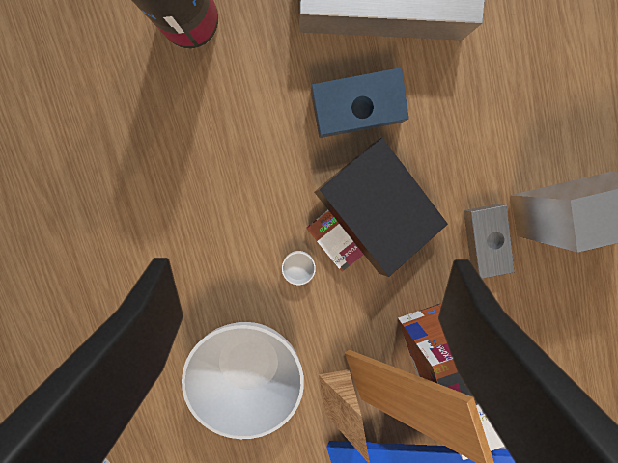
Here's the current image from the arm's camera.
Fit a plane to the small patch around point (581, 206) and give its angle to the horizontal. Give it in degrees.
0°
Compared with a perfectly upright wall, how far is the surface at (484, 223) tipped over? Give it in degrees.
90°
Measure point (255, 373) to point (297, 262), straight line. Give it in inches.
4.8 in
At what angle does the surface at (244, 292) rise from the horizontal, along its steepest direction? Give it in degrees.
0°
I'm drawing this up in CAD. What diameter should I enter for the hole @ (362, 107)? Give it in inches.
0.8 in
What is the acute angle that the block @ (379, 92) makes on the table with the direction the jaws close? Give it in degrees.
11°
